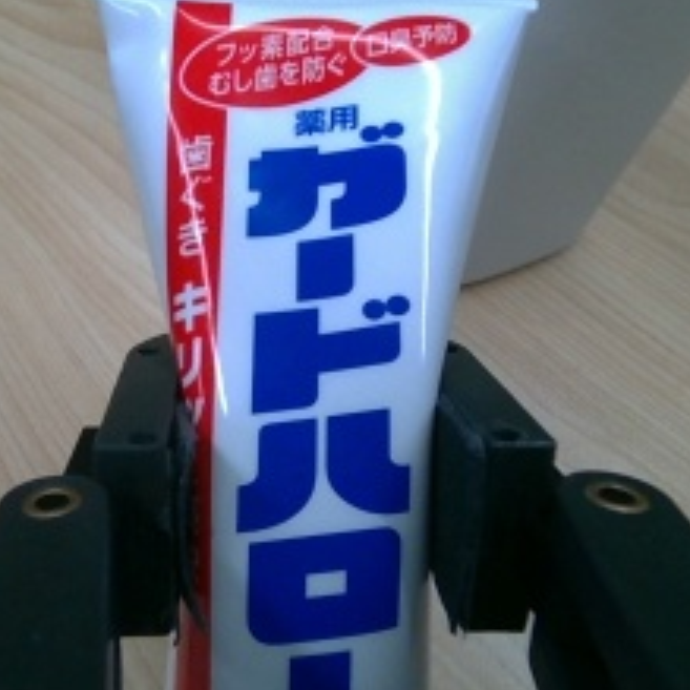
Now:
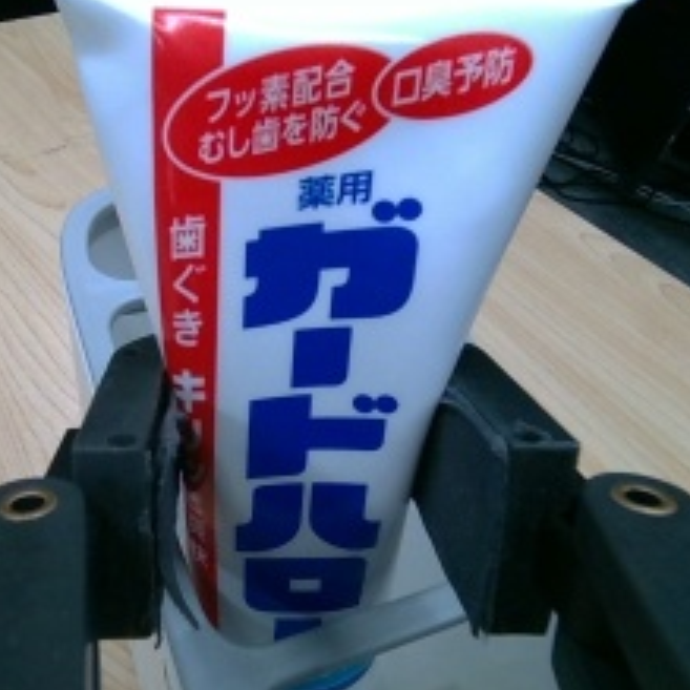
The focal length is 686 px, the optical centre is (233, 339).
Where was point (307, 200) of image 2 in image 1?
moved
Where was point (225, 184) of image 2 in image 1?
moved
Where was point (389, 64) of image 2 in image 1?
moved
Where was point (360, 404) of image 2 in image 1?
moved
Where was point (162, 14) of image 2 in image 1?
moved
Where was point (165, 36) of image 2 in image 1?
moved
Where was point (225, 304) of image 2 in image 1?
moved
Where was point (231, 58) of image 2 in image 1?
moved
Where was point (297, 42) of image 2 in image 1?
moved
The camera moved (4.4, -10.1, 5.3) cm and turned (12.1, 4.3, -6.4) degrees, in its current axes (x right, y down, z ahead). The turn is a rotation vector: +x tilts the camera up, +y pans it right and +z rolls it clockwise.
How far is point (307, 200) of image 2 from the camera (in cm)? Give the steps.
Match in image 1: it moved, so can't triangulate
Estimated depth ≈ 6.4 cm
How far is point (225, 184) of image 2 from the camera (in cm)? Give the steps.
Match in image 1: it moved, so can't triangulate
Estimated depth ≈ 6.3 cm
